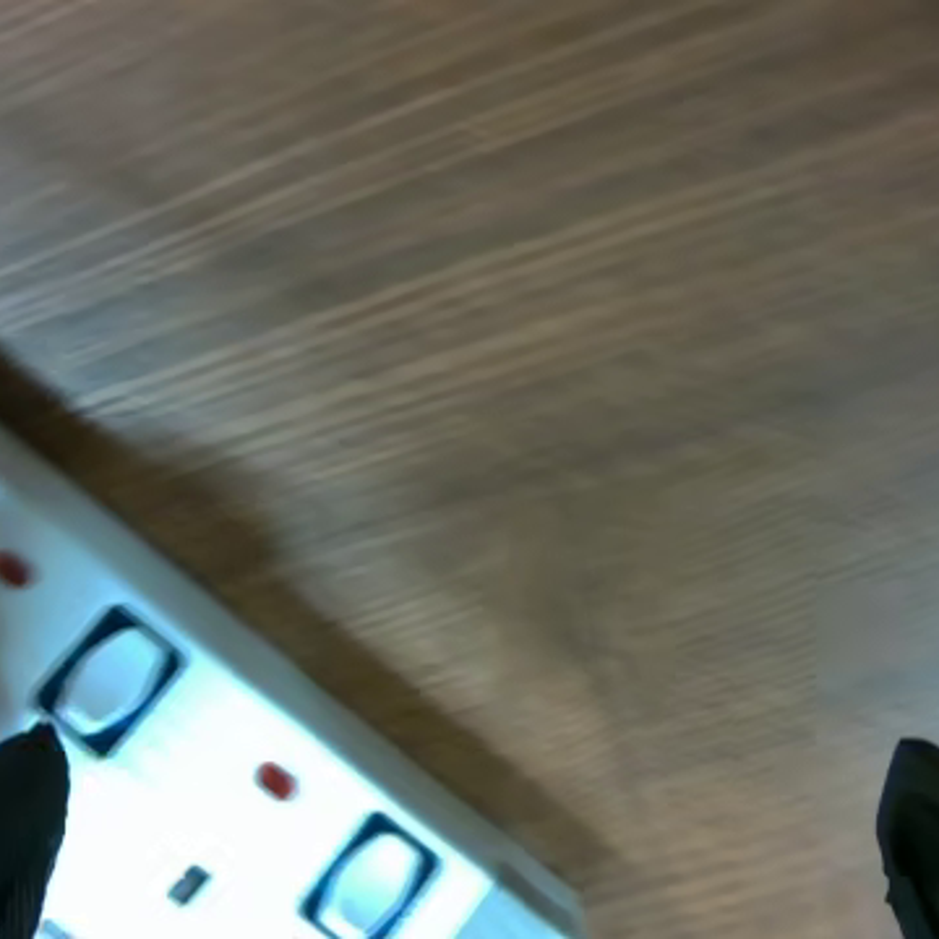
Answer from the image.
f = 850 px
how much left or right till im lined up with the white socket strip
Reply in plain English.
Roughly 1.8 in to the left for the white socket strip.
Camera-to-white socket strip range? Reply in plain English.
Depth: 5.2 in.
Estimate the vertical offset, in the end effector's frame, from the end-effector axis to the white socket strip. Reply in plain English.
1.3 in down in the wrist view.
